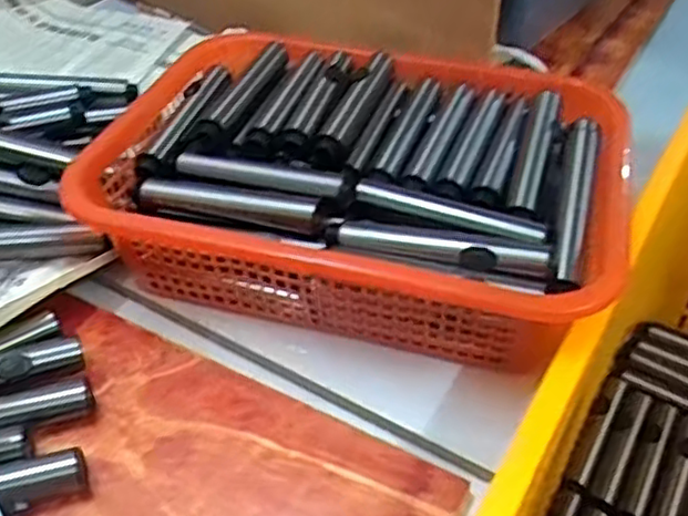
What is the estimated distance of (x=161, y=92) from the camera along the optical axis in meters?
0.647

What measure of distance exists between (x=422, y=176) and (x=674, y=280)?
38.7 centimetres

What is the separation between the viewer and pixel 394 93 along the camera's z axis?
659mm

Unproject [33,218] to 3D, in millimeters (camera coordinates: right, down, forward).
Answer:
(-242, -31, 574)

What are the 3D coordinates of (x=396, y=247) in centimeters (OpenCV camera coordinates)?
(3.6, -0.7, 50.4)

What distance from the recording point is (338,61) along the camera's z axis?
668 mm

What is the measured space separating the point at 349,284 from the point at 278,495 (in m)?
0.139

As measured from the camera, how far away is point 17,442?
452mm

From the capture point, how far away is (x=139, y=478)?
45.7 cm

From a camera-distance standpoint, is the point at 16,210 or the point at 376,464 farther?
the point at 16,210

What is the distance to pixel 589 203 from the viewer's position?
52.2cm

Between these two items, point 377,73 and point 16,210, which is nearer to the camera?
point 16,210

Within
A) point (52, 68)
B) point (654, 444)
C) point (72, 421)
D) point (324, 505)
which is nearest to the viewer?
point (324, 505)

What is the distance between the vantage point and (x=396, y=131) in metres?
0.614

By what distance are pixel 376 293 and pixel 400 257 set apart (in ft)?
0.109

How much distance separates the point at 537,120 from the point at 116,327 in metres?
0.374

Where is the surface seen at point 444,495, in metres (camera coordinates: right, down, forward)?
(0.061, 0.144, 0.446)

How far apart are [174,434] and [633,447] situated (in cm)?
47.1

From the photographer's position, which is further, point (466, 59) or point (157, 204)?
point (466, 59)

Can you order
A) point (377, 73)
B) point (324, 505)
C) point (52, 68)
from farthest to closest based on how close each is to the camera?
point (52, 68)
point (377, 73)
point (324, 505)

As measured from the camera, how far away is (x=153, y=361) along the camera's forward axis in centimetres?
52.8

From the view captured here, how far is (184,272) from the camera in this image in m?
0.537

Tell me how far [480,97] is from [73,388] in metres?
0.412
